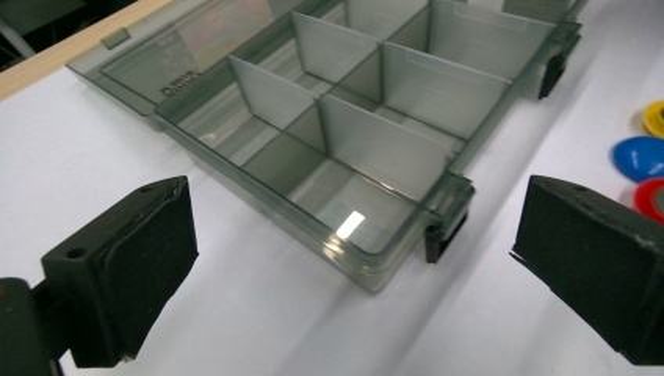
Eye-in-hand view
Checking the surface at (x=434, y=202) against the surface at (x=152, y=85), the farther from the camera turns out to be the surface at (x=152, y=85).
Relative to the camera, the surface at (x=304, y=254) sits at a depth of 15.2 cm.
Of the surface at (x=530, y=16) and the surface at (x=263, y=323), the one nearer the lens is the surface at (x=263, y=323).
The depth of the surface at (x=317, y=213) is 16.2 cm.
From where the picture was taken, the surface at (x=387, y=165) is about 15.1 cm away.
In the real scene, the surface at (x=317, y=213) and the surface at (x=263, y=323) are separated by 5.3 cm, point to point.
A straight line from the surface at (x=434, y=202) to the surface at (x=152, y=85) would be 21.7 cm long.
